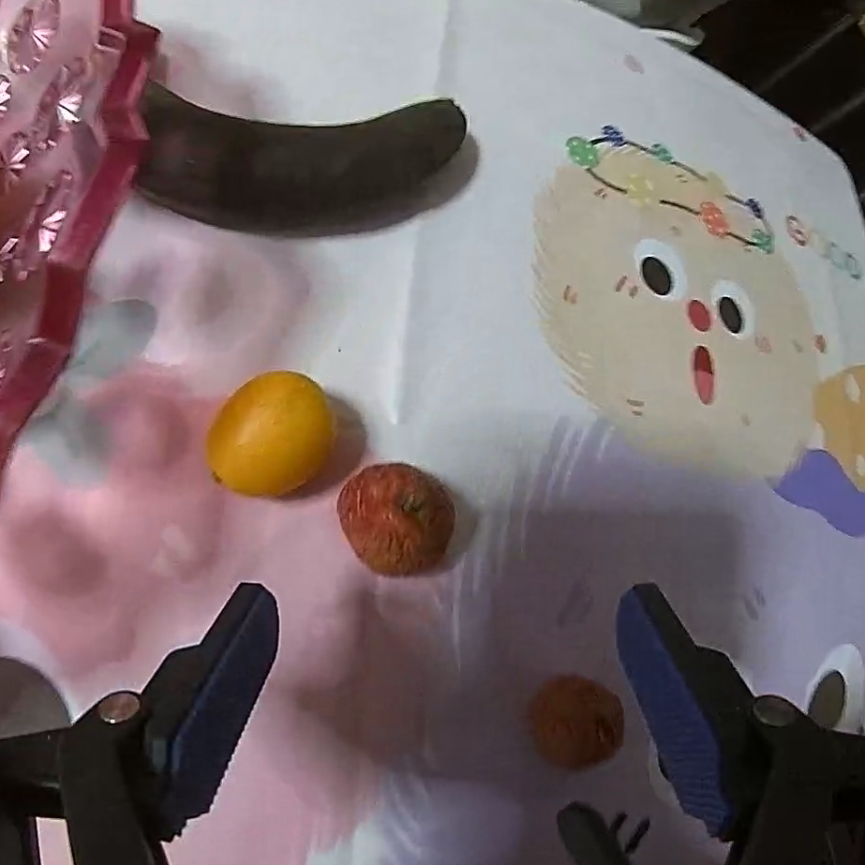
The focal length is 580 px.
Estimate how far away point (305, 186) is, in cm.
16.0
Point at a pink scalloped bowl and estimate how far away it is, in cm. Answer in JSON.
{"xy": [15, 86], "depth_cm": 12.1}
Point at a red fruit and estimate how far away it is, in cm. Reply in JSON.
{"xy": [395, 514], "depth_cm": 14.9}
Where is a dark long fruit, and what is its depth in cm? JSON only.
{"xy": [213, 167], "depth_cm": 14.7}
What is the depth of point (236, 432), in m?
0.140
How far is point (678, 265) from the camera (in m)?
0.234
